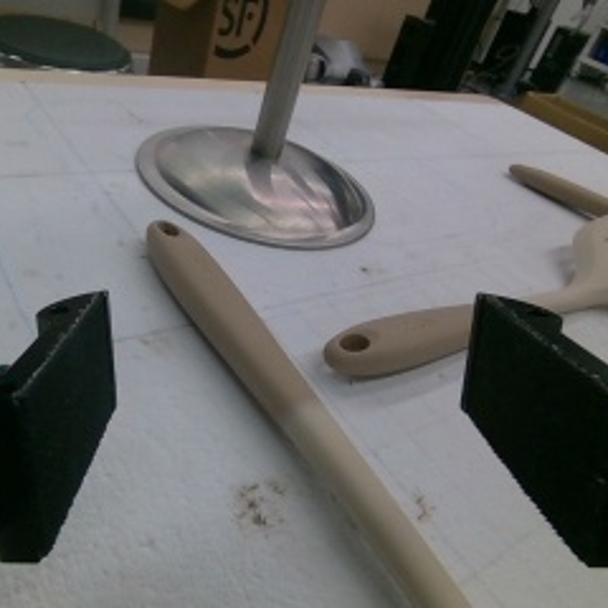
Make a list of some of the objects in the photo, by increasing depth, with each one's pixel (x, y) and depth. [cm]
1. beige utensil handle: [396, 343], 21.8 cm
2. beige utensil handle: [191, 274], 22.2 cm
3. metal stand: [257, 186], 31.8 cm
4. cardboard box: [211, 39], 166.2 cm
5. metal stand: [507, 89], 340.3 cm

